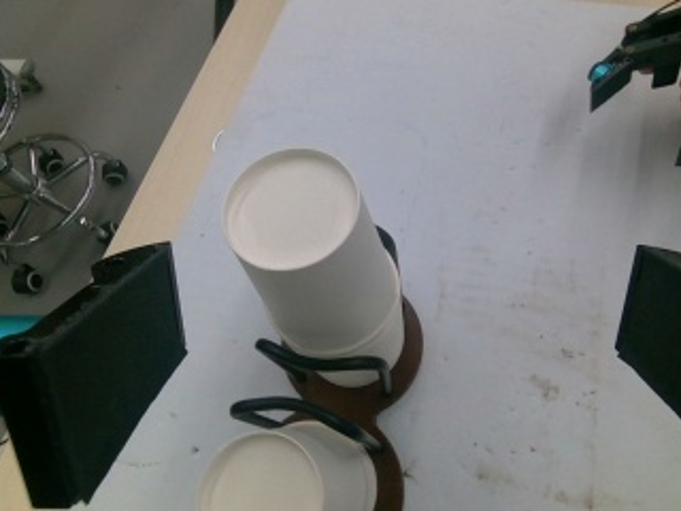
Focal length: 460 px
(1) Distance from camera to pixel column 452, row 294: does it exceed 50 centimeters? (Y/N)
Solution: N.
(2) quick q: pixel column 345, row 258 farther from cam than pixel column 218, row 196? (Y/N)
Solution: N.
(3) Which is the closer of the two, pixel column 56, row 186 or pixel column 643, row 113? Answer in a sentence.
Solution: Of pixel column 643, row 113 and pixel column 56, row 186, the one nearer the lens is pixel column 643, row 113.
